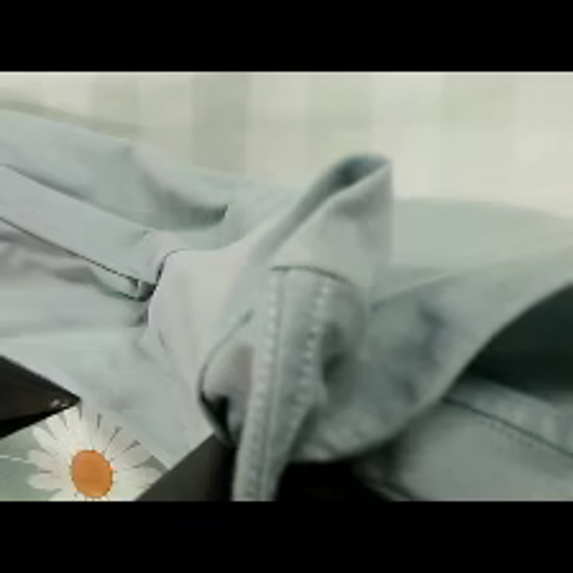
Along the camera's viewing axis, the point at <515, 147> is 32.9 centimeters out.
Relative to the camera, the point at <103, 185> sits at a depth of 38.9 centimeters.
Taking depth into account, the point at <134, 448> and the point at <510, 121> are 32.5 centimeters apart.
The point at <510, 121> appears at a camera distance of 32.9 centimeters.
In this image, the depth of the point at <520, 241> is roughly 32.8 centimeters.
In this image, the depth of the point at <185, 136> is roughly 39.4 centimeters.
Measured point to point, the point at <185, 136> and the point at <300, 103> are 8.1 centimeters apart.
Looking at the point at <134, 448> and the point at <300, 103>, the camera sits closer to the point at <300, 103>.
